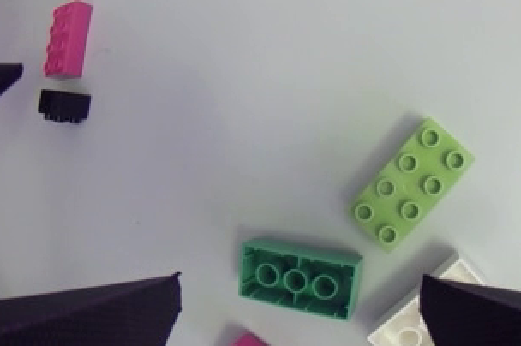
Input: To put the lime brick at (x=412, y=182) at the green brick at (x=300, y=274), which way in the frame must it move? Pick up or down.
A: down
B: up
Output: A
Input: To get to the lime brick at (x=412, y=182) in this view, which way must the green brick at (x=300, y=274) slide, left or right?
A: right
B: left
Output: A
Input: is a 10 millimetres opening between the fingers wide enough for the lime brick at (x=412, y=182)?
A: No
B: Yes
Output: A
